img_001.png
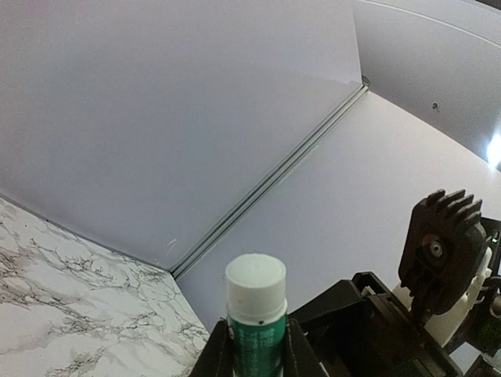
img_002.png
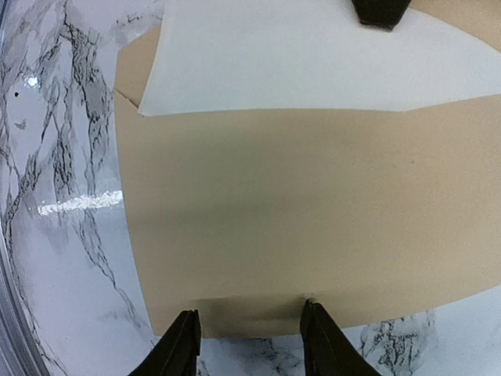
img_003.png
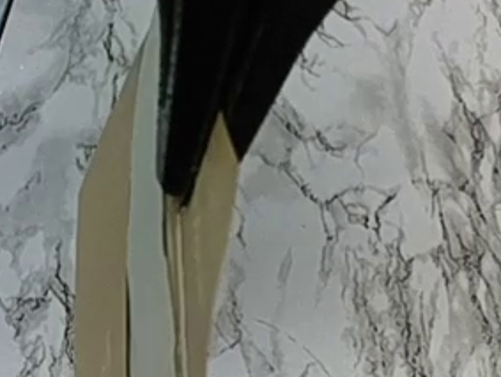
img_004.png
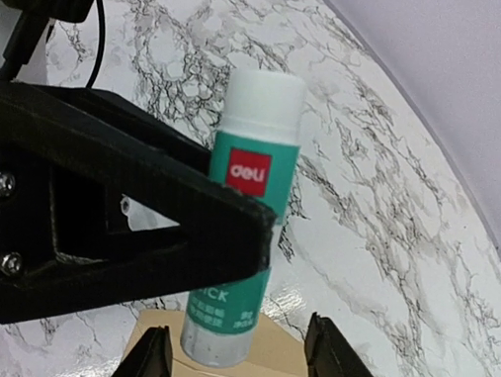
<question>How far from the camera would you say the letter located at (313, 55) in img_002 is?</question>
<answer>Maybe 93 mm.</answer>
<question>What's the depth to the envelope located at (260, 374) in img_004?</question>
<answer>About 310 mm.</answer>
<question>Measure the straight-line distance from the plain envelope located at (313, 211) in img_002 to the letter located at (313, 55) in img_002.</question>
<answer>Around 59 mm, point to point.</answer>
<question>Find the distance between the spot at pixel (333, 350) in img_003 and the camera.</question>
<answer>311 mm.</answer>
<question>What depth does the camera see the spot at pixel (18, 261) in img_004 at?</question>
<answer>I'd say 72 mm.</answer>
